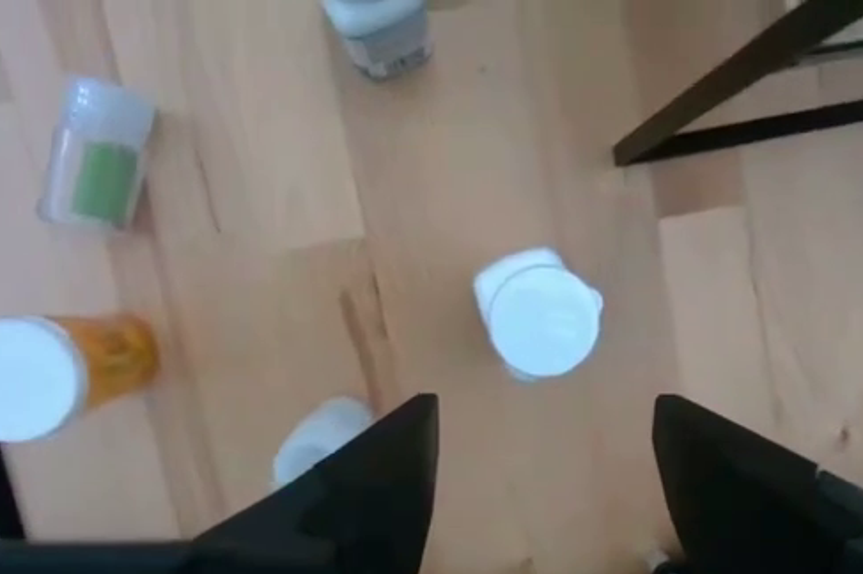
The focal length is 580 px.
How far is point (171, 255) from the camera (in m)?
0.269
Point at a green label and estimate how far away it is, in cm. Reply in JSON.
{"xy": [98, 151], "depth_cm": 23.4}
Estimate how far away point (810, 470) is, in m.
0.074
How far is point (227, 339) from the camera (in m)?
0.274
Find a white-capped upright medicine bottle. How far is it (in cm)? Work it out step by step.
Pixel: (541, 319)
Edges: (521, 252), (566, 373)
Span in pixels = √((566 - 521)² + (373 - 252)²) = 129 px
True span ≈ 4.9 cm
Distance = focal length · true span / span in pixels = 580 · 4.9 / 129 = 22.0 cm
